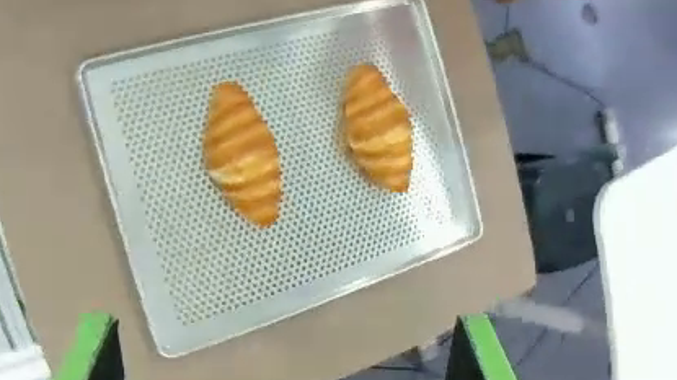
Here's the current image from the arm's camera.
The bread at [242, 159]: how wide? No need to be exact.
71 millimeters.
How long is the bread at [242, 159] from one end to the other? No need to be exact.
139 millimeters.
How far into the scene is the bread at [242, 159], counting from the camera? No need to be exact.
560 millimeters.
